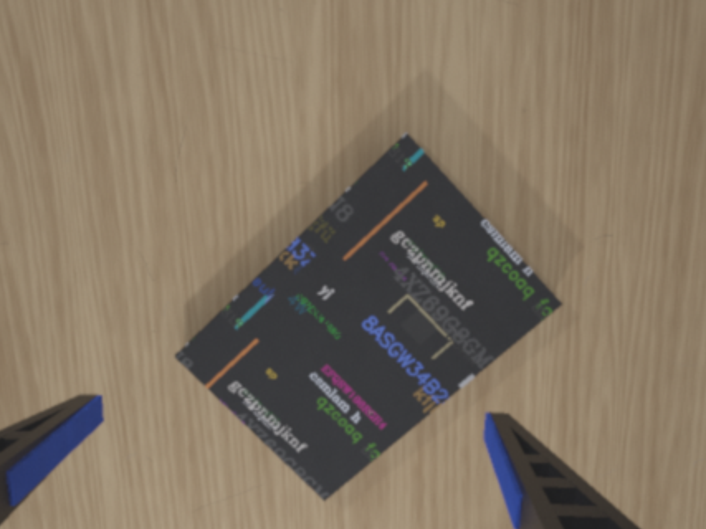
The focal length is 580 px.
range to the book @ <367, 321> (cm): 36.4
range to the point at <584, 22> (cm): 33.4
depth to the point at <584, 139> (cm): 34.7
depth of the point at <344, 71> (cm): 35.3
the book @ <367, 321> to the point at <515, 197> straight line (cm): 12.0
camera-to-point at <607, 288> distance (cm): 36.4
